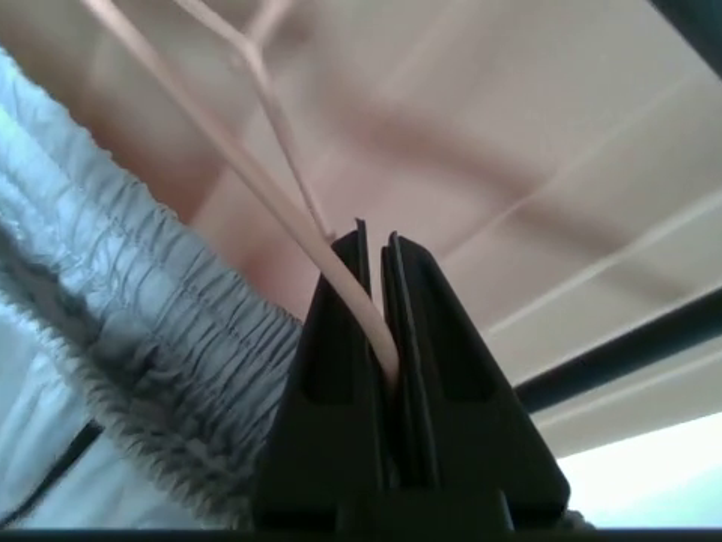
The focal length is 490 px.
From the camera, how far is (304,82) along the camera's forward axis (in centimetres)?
37.4

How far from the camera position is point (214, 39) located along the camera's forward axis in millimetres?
351

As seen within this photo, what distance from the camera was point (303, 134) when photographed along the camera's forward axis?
416 mm

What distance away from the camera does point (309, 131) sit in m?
0.41

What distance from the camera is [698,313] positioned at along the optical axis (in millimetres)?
243

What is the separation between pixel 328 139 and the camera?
1.375ft

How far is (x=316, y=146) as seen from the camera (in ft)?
1.39

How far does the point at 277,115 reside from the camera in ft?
1.30
